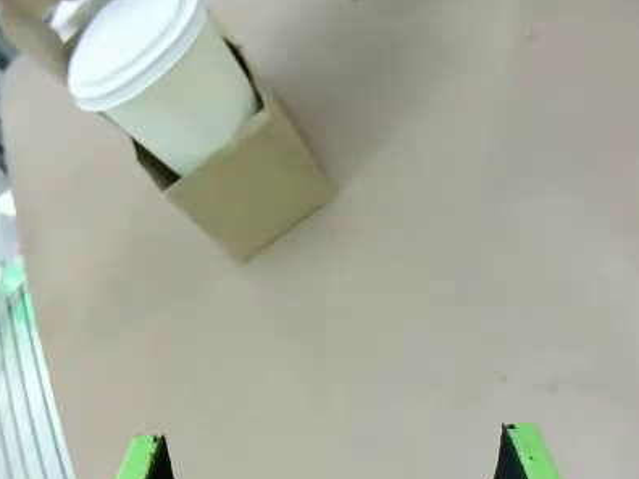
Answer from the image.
Prompt: Does the camera see the spot at pixel <294, 208> from a shorter distance than the spot at pixel <497, 241>? Return a boolean.
Response: false

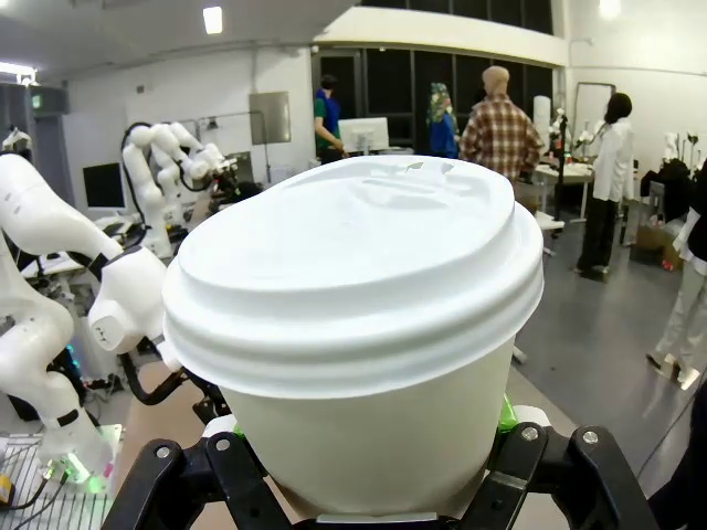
Prompt: Does the camera see the spot at pixel <684, 334> from a shorter distance than the spot at pixel <434, 51>? Return a boolean.
Response: true

